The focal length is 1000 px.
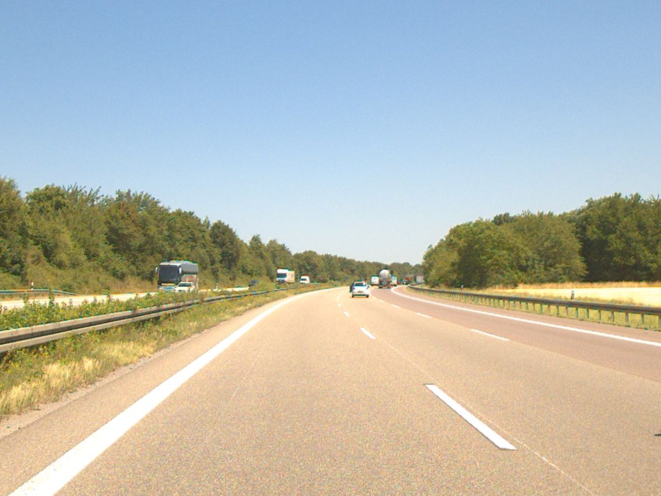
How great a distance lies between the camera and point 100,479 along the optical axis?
298 inches

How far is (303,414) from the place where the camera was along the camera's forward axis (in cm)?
1153

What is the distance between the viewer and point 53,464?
826 cm

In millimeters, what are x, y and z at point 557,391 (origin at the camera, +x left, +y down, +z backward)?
(-3274, 1973, -14416)

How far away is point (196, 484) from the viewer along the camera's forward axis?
7.56 meters

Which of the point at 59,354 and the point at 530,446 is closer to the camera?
the point at 530,446

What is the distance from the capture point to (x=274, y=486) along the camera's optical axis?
7.45m

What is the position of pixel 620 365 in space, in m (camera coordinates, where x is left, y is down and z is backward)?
(-5.51, 2.13, -18.96)

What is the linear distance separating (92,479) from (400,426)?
154 inches

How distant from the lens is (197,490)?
24.0ft

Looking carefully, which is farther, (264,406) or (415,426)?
(264,406)

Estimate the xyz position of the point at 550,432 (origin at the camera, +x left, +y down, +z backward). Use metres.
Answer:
(-2.28, 1.82, -10.36)

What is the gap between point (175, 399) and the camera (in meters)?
13.0

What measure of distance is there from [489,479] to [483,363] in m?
11.4

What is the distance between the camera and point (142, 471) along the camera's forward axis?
7974 millimetres

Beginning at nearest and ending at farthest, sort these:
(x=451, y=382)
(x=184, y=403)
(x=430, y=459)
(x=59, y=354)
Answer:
(x=430, y=459) → (x=184, y=403) → (x=451, y=382) → (x=59, y=354)

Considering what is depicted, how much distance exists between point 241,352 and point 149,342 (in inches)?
121

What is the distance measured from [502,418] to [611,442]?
1.81 meters

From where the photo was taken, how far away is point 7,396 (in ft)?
40.2

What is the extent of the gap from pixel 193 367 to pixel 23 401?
17.8 feet

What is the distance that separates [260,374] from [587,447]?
7934 millimetres

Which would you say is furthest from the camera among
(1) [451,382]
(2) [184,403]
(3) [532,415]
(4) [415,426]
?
(1) [451,382]

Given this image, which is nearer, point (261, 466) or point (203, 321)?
point (261, 466)
